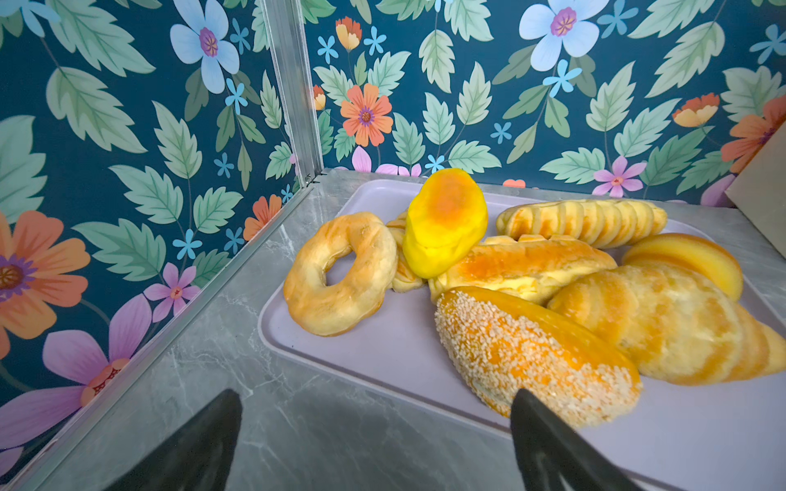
Locate the bread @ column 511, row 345 relative to the gripper fingertips. Express the answer as x, y, z in m on the camera axes x right, y down, z forward.
[0.070, -0.004, 0.048]

